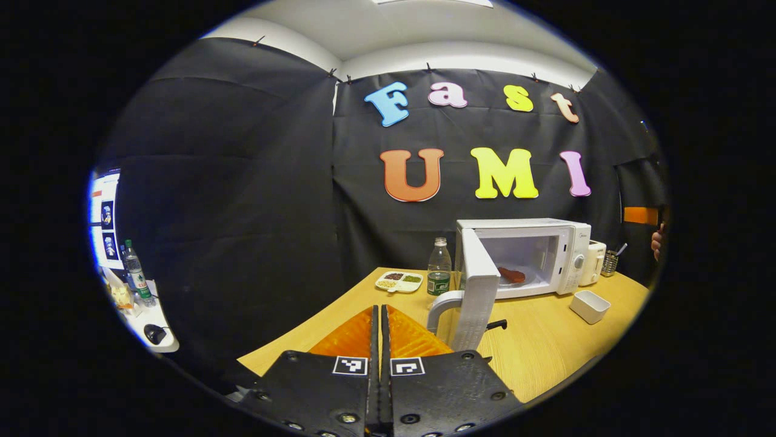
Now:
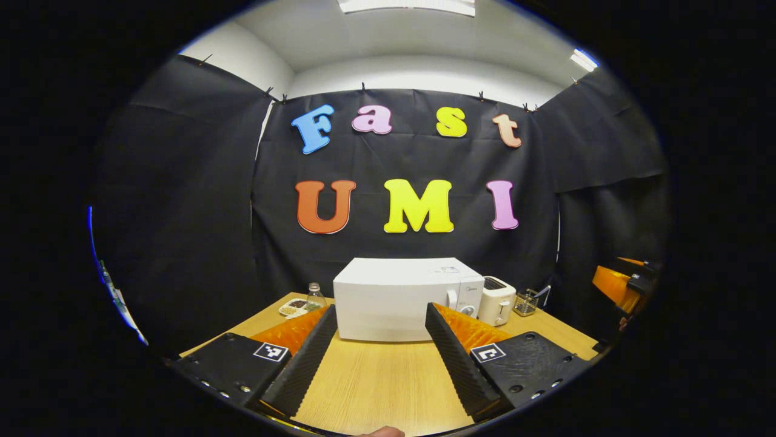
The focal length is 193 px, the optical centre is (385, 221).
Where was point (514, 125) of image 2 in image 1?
[569, 103]
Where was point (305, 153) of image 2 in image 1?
[385, 126]
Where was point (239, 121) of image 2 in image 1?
[309, 96]
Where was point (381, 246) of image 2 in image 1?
[474, 211]
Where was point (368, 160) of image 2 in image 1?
[451, 130]
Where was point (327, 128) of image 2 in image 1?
[404, 103]
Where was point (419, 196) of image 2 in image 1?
[505, 164]
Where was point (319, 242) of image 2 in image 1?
[409, 211]
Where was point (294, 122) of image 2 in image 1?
[368, 98]
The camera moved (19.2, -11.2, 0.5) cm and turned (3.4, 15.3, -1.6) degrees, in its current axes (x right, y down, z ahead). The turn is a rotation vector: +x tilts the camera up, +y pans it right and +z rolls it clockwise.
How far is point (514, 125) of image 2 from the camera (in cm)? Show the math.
Match in image 1: (569, 103)
Lens distortion: too large to triangulate
Depth ≈ 88.4 cm
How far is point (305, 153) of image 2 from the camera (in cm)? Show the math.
Match in image 1: (385, 126)
Lens distortion: too large to triangulate
Depth ≈ 88.9 cm
